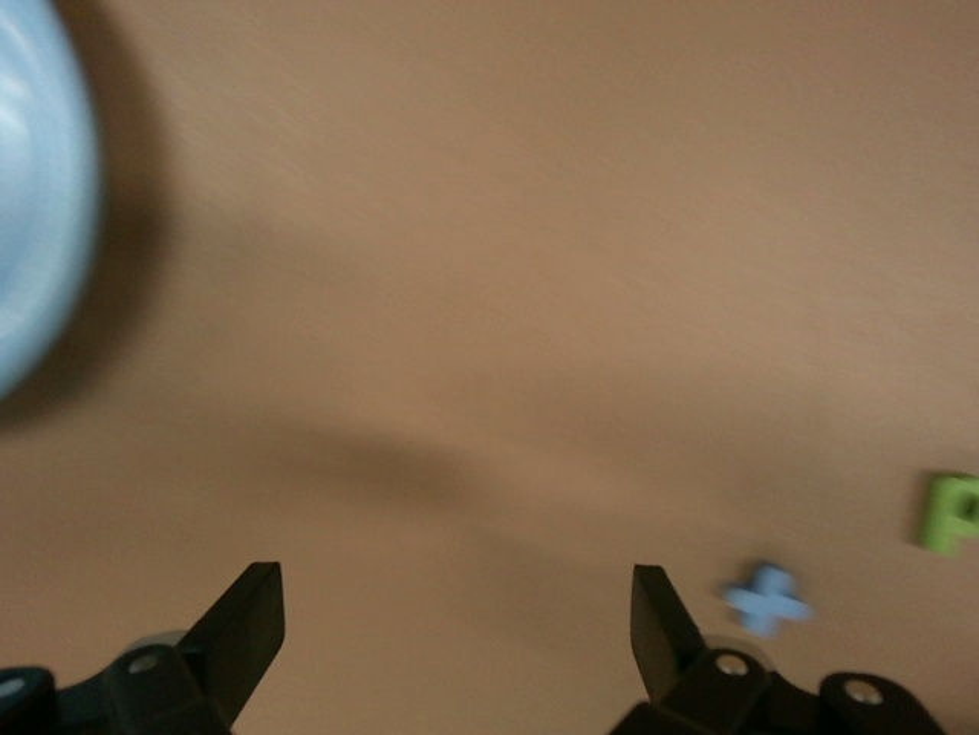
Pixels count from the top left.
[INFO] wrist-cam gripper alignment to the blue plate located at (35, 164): 15.1 cm to the left; 13.2 cm up.
